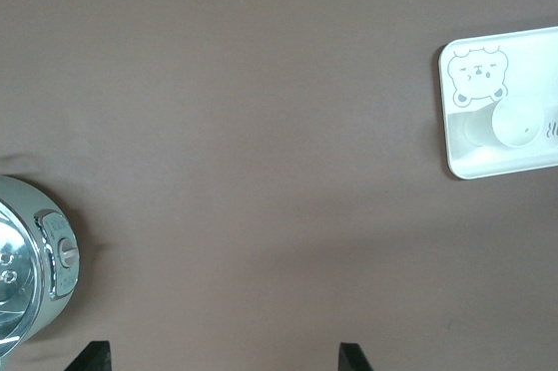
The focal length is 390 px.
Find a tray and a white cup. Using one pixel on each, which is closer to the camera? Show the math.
Tray: pixel (506, 69), depth ≈ 62.2 cm
White cup: pixel (510, 123), depth ≈ 56.3 cm
Comparison: 56.3 < 62.2
Closer: white cup
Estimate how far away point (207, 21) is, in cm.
58.6
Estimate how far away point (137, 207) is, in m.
0.605
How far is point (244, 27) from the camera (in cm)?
59.1
